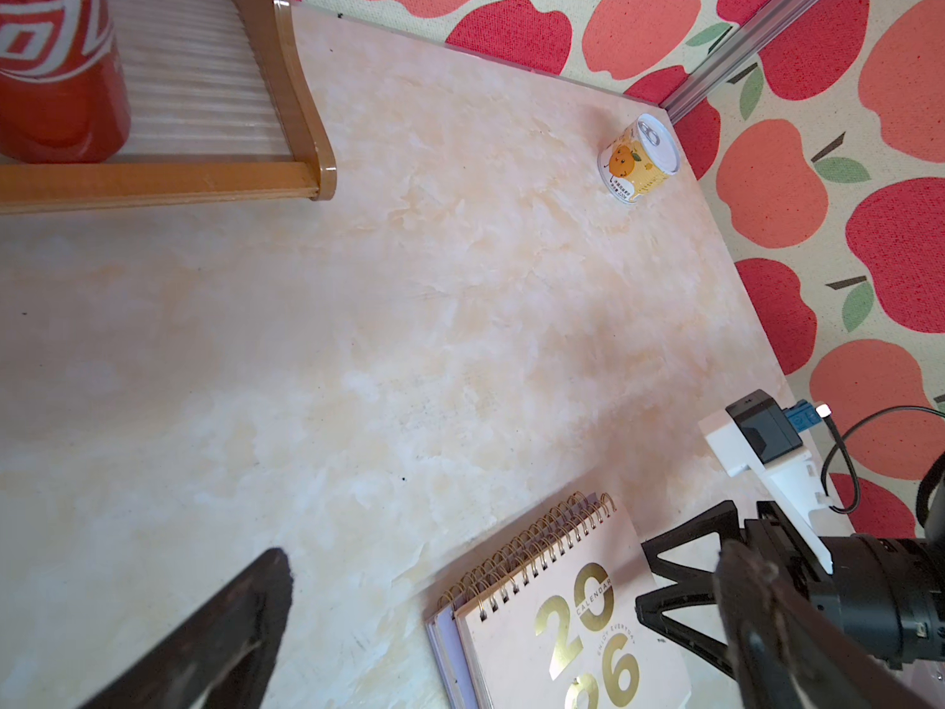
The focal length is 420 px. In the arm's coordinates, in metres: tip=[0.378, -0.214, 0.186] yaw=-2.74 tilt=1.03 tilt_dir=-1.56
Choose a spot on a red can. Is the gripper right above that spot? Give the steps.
Red can: at (12, 26)
Spot straight below the gripper: (326, 552)
Offset right in the picture ≈ -0.152 m
Offset up in the picture ≈ 0.155 m
Picture right, in the arm's axes = (cos(yaw), sin(yaw)) = (cos(-2.74), sin(-2.74)) = (-0.920, -0.391)
Picture up, in the arm's axes = (-sin(yaw), cos(yaw)) = (0.391, -0.920)
Move = offset right × picture right + offset up × picture up = -0.152 × (-0.920, -0.391) + 0.155 × (0.391, -0.920) = (0.200, -0.083) m
Goal = tip + move = (0.378, -0.214) + (0.200, -0.083) = (0.578, -0.297) m
Length of the move = √(0.200² + (-0.083)²) = 0.217 m
Lined up (within 0.02 m)? 0.217 ≥ 0.02, so no
